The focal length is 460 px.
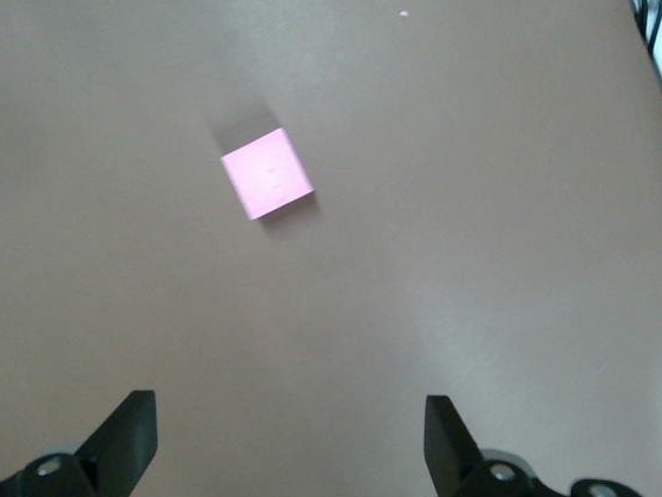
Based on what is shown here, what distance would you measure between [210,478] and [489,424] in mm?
321

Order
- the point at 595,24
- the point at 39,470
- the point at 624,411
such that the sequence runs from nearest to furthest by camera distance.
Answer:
the point at 39,470 → the point at 595,24 → the point at 624,411

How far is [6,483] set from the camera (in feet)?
0.346

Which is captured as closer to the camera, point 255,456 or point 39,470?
point 39,470

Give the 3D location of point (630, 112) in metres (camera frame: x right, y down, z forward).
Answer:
(0.297, -0.135, 0.456)

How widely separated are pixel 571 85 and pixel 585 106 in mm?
26

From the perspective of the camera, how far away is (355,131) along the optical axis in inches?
17.96

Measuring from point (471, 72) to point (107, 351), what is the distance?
47.8 cm

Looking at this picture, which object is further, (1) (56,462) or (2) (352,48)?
(2) (352,48)

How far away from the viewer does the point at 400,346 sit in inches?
19.50

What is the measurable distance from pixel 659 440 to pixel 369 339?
346 mm

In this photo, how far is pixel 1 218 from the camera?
0.466m

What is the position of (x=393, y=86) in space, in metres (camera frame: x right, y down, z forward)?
(0.061, -0.159, 0.449)

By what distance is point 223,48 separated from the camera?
0.441 m

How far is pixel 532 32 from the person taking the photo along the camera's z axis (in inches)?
17.41

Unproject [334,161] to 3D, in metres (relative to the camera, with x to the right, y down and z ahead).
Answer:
(0.003, -0.088, 0.461)

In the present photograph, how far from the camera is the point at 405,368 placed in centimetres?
50.0

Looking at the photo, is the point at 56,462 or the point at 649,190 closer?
the point at 56,462

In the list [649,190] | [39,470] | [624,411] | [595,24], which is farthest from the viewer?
[624,411]

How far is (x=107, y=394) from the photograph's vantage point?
0.501 m

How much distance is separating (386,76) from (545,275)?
0.264 metres

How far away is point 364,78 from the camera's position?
0.448 metres

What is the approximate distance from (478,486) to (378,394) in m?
0.418
